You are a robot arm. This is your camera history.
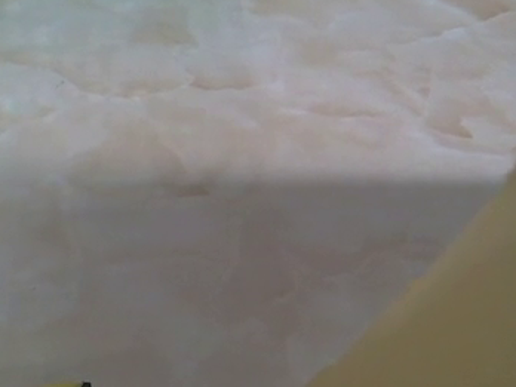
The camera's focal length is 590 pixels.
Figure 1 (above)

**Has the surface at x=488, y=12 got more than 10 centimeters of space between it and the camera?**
yes

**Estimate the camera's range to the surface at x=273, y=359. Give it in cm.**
12.3 centimeters

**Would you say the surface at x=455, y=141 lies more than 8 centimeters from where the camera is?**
yes

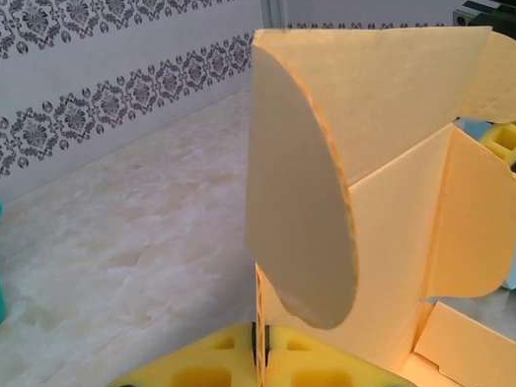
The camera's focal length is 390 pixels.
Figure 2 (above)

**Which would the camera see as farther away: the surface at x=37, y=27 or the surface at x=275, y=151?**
the surface at x=37, y=27

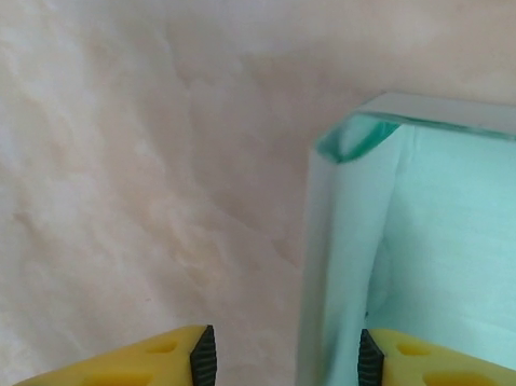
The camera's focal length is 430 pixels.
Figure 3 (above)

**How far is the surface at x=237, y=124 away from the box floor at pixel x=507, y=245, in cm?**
7.6 centimeters

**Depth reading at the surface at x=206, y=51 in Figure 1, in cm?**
19.4 centimeters

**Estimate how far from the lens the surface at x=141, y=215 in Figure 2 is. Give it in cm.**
44.7 centimeters

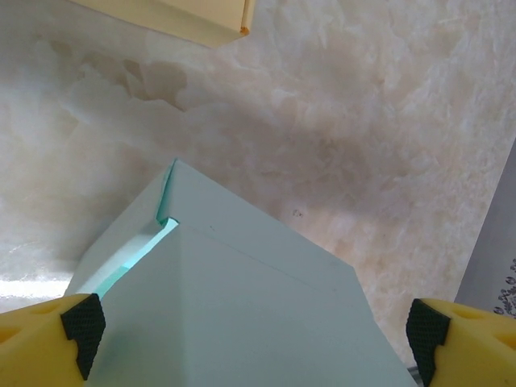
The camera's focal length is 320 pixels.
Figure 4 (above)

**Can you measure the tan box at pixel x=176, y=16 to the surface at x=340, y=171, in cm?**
20.4 centimeters

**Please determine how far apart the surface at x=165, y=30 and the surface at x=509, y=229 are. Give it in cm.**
66.9 centimeters

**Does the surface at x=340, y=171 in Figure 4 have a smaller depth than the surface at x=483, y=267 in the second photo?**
no

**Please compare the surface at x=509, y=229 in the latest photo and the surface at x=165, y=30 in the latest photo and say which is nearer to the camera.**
the surface at x=165, y=30 in the latest photo

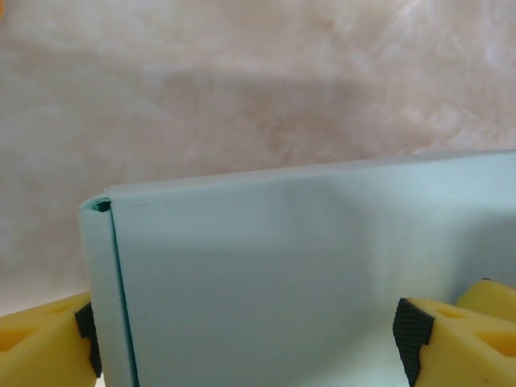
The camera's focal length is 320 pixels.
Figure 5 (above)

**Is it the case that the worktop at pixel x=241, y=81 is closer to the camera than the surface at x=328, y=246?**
no

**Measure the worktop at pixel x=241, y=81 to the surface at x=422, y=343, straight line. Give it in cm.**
15.3 centimeters

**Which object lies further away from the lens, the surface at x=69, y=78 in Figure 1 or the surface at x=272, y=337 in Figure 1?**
the surface at x=69, y=78 in Figure 1

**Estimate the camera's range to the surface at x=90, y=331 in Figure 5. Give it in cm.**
8.1 centimeters

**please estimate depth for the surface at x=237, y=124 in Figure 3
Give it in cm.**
12.1 centimeters

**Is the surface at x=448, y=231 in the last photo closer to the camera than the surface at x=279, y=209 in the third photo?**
yes

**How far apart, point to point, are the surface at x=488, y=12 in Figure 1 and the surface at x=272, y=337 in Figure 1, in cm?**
17.6 centimeters

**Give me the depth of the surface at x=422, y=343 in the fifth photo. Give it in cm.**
8.0 centimeters

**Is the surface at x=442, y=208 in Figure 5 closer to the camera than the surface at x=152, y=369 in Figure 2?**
no

